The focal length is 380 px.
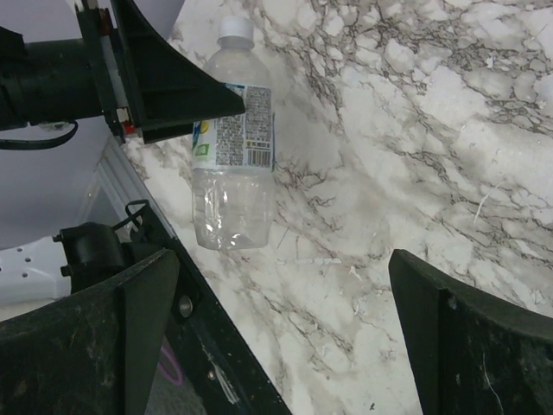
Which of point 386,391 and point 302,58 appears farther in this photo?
point 302,58

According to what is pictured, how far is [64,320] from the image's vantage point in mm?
84

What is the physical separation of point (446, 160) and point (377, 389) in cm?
22.5

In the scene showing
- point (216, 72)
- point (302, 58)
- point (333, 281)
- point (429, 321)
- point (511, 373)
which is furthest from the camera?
point (302, 58)

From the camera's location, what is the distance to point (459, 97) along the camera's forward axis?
0.32 metres

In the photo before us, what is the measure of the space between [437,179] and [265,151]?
0.15 metres

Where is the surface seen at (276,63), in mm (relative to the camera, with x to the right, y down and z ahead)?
(0, -175, 458)

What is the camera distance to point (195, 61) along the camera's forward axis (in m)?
0.56

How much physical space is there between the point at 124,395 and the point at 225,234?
0.674 ft

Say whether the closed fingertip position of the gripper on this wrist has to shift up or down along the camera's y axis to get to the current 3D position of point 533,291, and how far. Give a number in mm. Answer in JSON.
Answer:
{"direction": "down", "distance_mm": 45}

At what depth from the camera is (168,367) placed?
0.56 metres

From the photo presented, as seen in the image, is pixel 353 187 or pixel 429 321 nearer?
pixel 429 321

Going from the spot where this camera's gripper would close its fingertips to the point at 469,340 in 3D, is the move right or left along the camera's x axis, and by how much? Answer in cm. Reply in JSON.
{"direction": "right", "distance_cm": 4.0}

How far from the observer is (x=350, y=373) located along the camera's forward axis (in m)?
0.37

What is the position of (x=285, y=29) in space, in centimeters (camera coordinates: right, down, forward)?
(1.1, -21.4, 45.0)

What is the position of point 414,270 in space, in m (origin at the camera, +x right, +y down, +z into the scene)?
(0.043, 0.020, 0.115)

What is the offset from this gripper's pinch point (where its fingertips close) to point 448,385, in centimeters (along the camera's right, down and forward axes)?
(4.1, 2.5, -5.9)

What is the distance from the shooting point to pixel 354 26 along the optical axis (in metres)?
0.39

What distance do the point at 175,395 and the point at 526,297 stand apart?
1.590 ft

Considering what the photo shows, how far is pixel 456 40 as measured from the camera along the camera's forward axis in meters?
0.32

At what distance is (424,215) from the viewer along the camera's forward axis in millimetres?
331

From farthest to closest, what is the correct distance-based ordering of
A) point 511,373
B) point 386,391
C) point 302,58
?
1. point 302,58
2. point 386,391
3. point 511,373

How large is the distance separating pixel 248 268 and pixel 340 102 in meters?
0.23

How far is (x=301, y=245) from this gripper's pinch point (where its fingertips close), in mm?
273

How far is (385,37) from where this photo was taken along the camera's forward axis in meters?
0.36

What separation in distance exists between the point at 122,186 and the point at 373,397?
0.54 metres

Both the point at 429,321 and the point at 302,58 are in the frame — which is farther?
the point at 302,58
